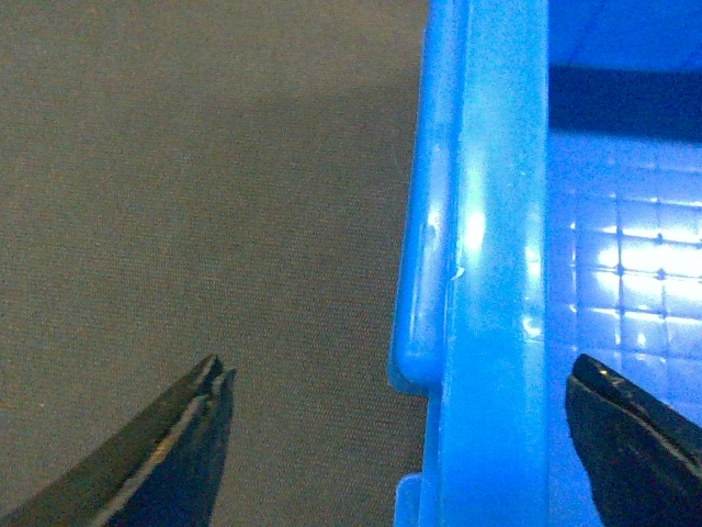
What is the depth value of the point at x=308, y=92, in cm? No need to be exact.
28
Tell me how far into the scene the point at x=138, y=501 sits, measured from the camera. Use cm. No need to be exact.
7
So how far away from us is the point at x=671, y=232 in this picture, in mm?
241
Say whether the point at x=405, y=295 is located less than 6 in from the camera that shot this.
yes
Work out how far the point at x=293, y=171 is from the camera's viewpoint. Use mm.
264
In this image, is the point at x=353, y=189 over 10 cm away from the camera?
yes
